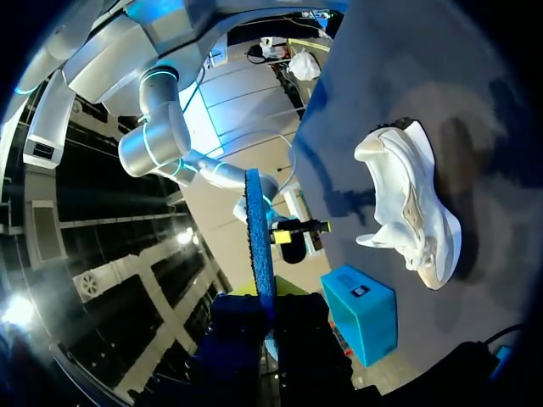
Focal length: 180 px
Find the distance between the shoe at (411, 204) and the camera.
Answer: About 0.6 ft
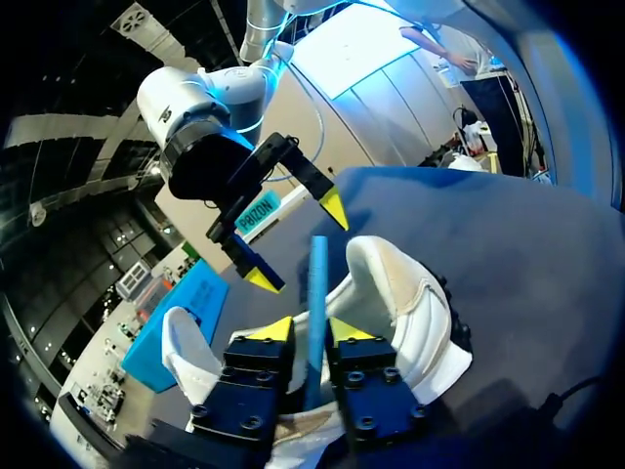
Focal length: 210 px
Find the distance between the lettered teal tag at (256, 209) and the camera.
Answer: About 5.5 ft
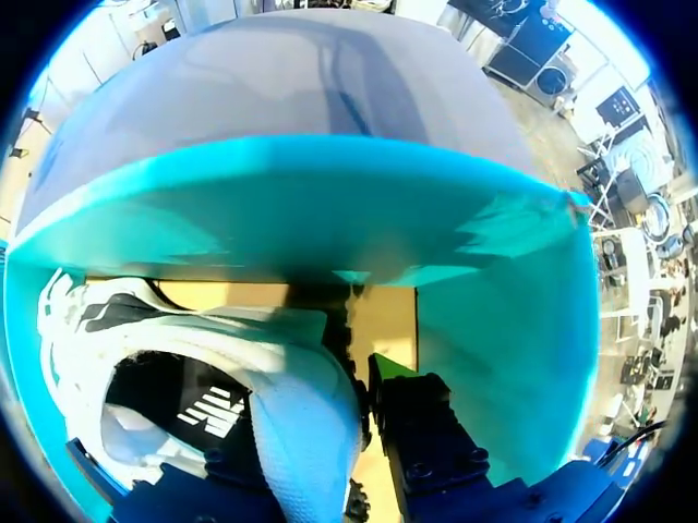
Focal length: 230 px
Find the distance between the point at (440, 292) and the camera.
Answer: About 0.4 ft
